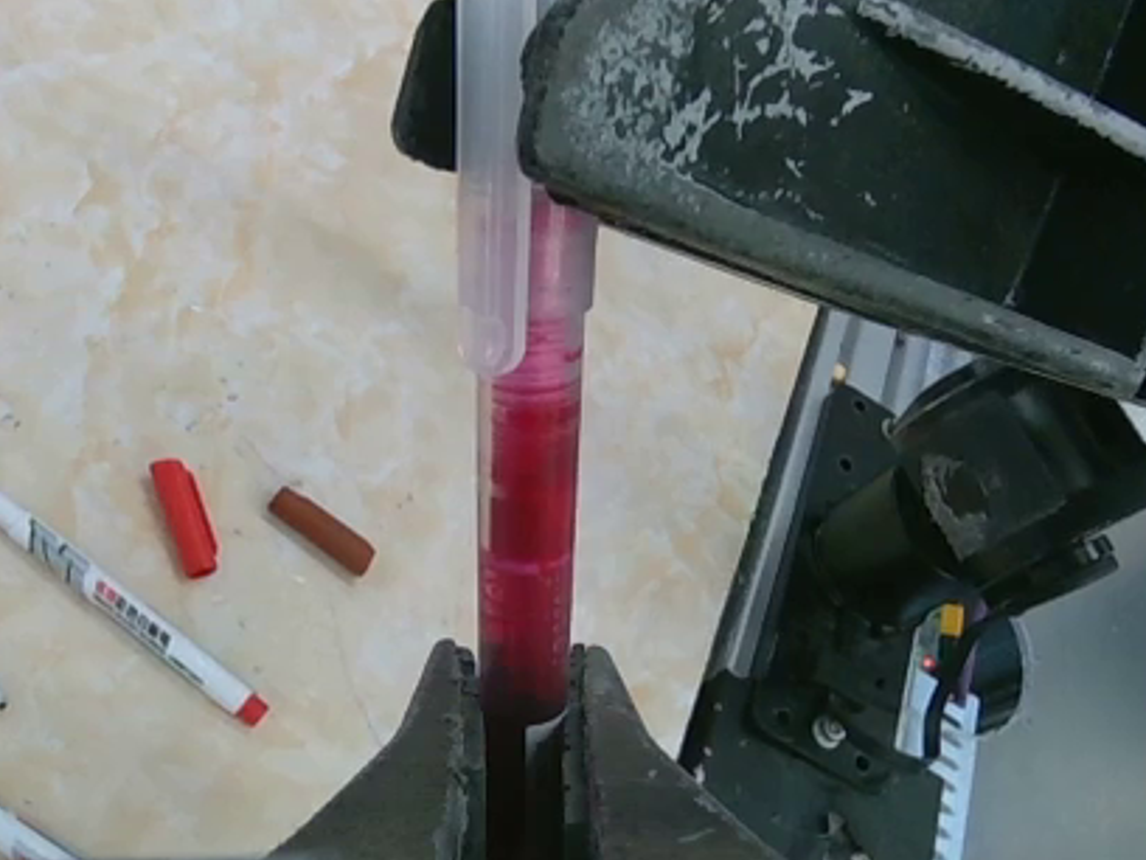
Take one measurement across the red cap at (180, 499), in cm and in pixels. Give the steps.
Physical size ≈ 4.3 cm
Opposite edges: (167, 458), (206, 575)
Size in pixels = √((206 − 167)² + (575 − 458)²) = 123 px
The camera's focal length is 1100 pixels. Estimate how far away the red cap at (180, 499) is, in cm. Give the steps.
Distance = focal length × physical size / size in pixels = 1100 × 4.3 / 123 = 38.5 cm
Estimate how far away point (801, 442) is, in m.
0.525
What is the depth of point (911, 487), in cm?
44.0
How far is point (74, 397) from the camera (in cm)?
38.1
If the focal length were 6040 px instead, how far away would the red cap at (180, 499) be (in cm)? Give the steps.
Distance = focal length × physical size / size in pixels = 6040 × 4.3 / 123 = 211.2 cm
